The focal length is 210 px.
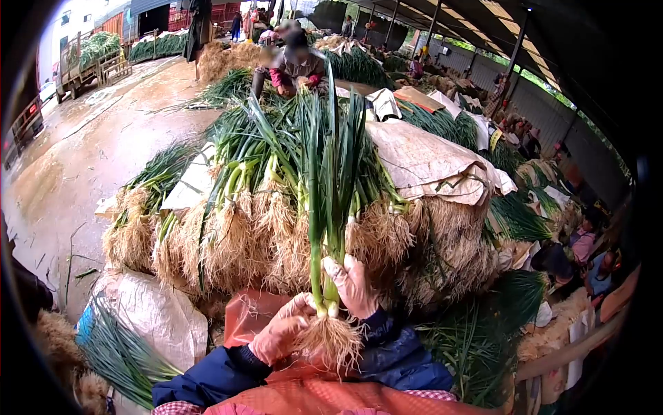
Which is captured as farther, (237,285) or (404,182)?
(237,285)

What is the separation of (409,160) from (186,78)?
3330mm

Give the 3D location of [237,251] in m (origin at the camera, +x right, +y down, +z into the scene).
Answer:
(-0.200, 0.126, 0.436)

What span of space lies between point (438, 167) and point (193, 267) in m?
0.711

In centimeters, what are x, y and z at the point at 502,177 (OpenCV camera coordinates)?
(70.1, -7.2, 62.3)

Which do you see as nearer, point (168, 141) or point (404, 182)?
point (404, 182)

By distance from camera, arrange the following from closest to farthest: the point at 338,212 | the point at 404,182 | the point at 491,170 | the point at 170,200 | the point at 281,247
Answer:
the point at 338,212
the point at 281,247
the point at 404,182
the point at 170,200
the point at 491,170

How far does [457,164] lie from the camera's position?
497 millimetres

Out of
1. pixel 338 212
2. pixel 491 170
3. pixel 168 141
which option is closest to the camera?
pixel 338 212

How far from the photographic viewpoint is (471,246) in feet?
1.678

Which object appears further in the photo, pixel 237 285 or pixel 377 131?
pixel 377 131

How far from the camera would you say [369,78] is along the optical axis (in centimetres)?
338.8

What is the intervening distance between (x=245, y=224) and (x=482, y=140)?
2251mm

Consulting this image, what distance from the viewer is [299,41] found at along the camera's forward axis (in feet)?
4.640

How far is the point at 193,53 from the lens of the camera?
6.385 ft

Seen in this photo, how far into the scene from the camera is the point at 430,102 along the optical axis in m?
1.589

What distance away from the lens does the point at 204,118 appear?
1617 mm

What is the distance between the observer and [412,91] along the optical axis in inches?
67.60

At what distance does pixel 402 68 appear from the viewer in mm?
5738

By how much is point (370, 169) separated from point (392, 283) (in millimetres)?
325

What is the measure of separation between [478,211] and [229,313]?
732mm

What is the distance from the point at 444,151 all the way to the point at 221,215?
0.627 metres

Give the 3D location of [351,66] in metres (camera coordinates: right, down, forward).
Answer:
(0.455, -2.285, 3.244)
